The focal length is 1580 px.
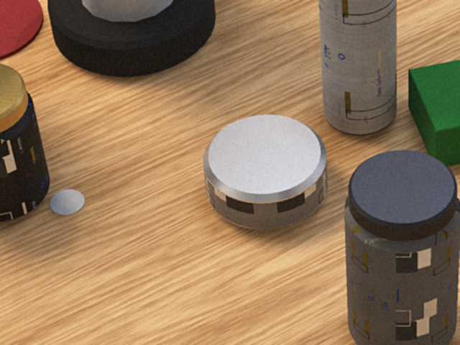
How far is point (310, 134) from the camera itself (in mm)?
1089

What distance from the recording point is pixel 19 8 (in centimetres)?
125.9

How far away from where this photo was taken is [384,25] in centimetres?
106.4

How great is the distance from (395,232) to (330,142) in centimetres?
23.9

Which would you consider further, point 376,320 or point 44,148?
point 44,148

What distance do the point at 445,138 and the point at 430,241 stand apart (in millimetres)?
190

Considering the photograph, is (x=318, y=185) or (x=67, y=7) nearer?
(x=318, y=185)

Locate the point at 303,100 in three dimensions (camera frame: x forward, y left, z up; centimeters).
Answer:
(116.5, -5.4, 5.3)

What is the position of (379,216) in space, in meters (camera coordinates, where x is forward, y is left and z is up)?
(0.902, -0.086, -0.025)

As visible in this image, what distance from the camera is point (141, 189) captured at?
1113mm

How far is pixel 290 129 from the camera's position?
1094mm

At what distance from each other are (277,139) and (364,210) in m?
0.192

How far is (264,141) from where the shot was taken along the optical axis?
1087 millimetres

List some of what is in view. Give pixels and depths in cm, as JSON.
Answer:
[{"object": "jar", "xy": [402, 250], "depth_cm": 90.8}, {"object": "can", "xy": [265, 172], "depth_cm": 106.6}]

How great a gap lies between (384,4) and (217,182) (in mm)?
163

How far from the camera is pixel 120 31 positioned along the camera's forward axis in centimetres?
118.2

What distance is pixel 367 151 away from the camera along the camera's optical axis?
1.123m

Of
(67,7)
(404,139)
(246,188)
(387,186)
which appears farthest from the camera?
(67,7)
